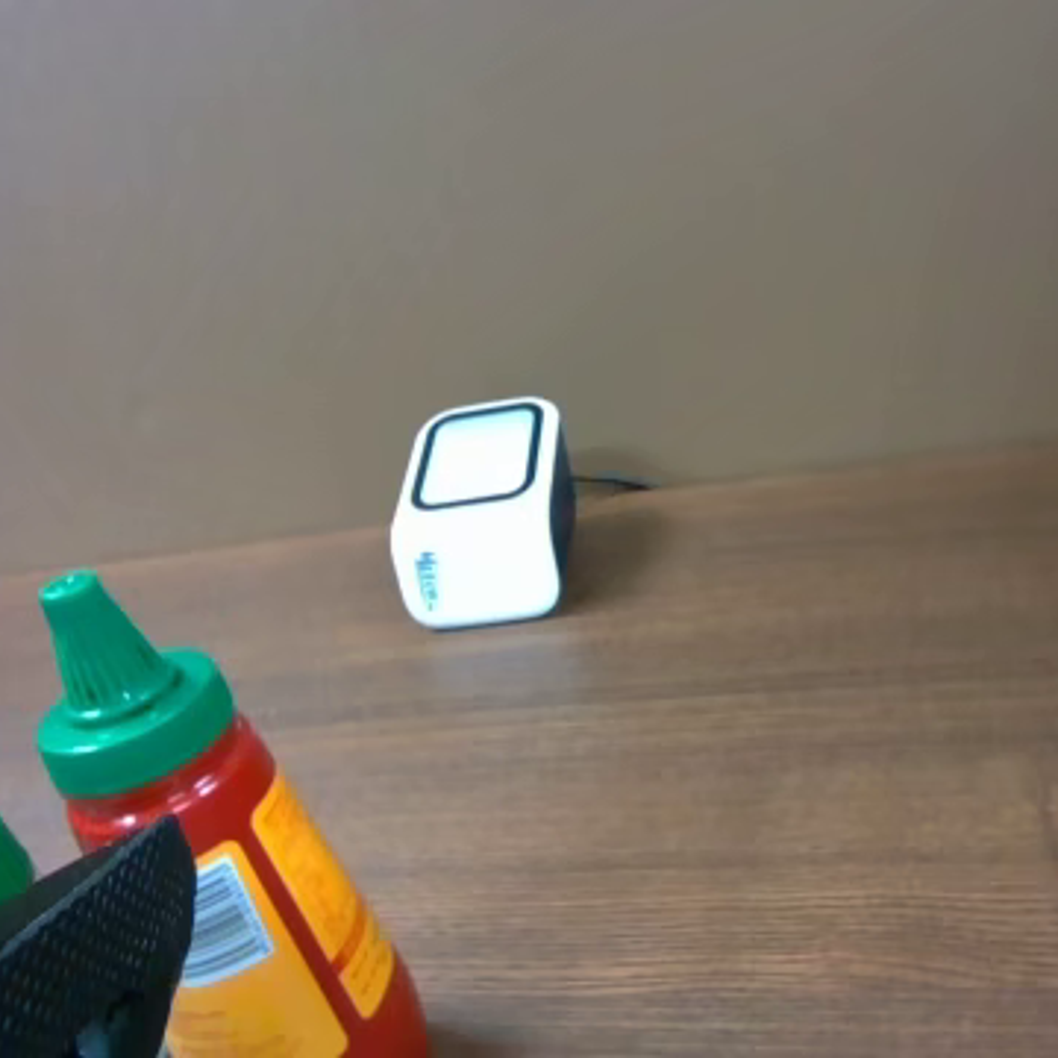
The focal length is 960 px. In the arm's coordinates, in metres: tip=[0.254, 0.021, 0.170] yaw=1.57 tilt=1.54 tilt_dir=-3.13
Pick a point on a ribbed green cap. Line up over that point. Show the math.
Ribbed green cap: at (142, 715)
Spot straight below the gripper: below the image
Offset right in the image ≈ -0.119 m
Offset up in the image ≈ 0.095 m
Image right, in the arm's axes = (cos(yaw), sin(yaw)) = (cos(1.57), sin(1.57)) = (0.001, 1.000)
Image up, in the arm's axes = (-sin(yaw), cos(yaw)) = (-1.000, 0.001)
Move = offset right * image right + offset up * image up = -0.119 * (0.001, 1.000) + 0.095 * (-1.000, 0.001) = (-0.095, -0.119) m
New position = tip + move = (0.254, 0.021) + (-0.095, -0.119) = (0.159, -0.098) m
Distance to move = sqrt((-0.095)^2 + (-0.119)^2) = 0.152 m
Lined up before the move (within 0.02 m)? 0.152 >= 0.02, so no
